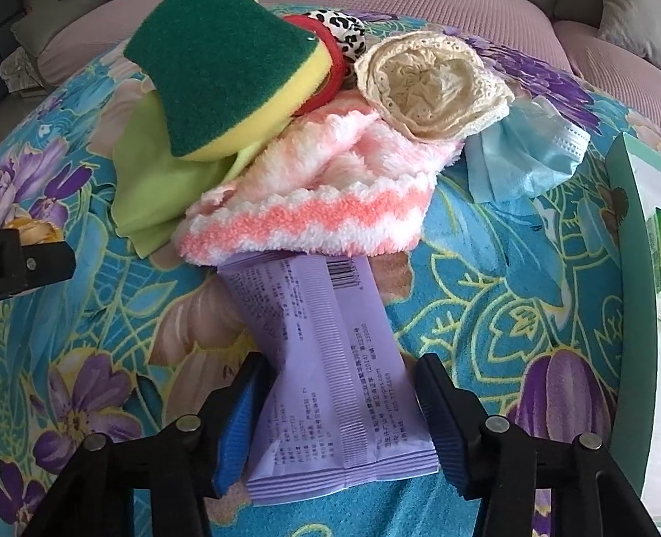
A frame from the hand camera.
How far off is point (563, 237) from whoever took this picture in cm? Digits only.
13.8
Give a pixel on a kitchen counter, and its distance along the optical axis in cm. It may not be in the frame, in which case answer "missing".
missing
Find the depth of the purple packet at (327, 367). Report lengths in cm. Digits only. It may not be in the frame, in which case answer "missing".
10.5
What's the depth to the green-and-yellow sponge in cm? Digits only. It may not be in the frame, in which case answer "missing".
11.0
